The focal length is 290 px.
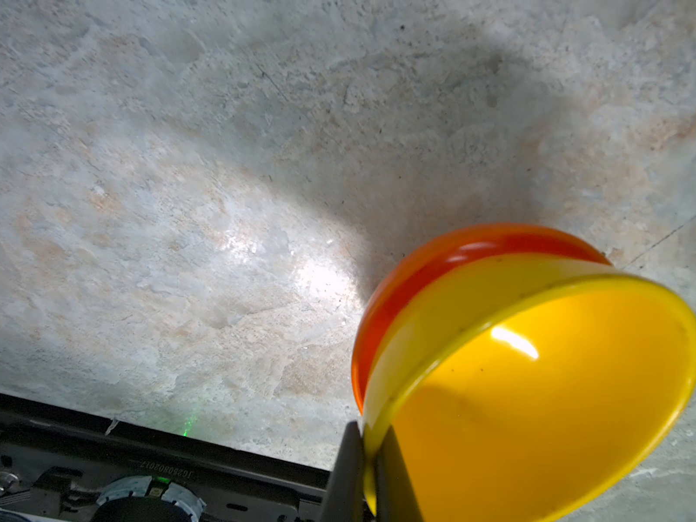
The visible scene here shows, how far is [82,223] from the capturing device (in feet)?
0.493

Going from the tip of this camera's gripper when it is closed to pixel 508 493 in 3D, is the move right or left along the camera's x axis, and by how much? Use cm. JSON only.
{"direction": "right", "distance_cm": 6.4}

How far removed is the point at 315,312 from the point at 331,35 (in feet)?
0.405

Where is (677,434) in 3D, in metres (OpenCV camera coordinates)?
(0.262, 0.128, 0.213)

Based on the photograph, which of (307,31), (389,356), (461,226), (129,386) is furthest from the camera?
(129,386)

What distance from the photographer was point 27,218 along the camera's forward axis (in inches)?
5.86

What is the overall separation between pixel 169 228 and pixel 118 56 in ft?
0.219

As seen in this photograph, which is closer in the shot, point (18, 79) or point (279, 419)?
point (18, 79)

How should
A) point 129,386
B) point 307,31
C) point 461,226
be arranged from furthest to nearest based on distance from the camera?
1. point 129,386
2. point 461,226
3. point 307,31

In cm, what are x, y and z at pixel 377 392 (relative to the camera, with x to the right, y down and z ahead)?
(0.8, 3.5, 8.1)

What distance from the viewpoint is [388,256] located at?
0.515 ft

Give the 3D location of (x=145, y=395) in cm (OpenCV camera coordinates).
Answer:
(-12.7, 8.0, 19.1)

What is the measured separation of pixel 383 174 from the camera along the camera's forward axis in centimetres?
14.1

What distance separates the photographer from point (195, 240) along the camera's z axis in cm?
15.3

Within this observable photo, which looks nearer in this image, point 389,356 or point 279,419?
point 389,356

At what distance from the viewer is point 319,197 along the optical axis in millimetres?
146

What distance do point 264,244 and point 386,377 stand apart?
9.9cm

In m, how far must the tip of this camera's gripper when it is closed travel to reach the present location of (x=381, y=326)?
0.034

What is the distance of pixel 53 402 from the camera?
19.2cm

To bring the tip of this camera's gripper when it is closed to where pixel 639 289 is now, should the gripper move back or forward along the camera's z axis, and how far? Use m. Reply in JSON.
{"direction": "back", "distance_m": 0.023}

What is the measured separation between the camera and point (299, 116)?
133 mm

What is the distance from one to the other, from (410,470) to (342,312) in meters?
0.079

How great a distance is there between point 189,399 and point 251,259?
104mm

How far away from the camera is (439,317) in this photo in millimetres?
76

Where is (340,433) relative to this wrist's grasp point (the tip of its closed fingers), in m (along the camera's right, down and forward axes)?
(-0.009, 0.062, 0.114)

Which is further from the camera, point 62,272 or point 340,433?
point 340,433

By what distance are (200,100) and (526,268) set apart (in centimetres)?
13.9
